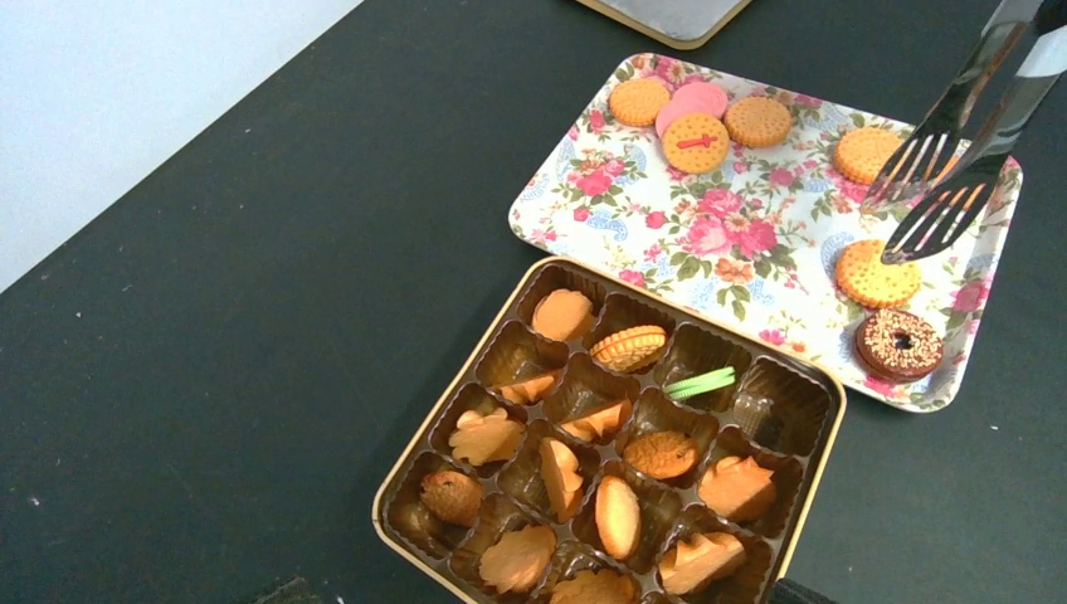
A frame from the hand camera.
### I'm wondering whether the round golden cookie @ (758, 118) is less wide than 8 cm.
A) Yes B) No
A

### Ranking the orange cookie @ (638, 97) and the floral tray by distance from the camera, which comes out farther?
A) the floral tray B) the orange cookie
B

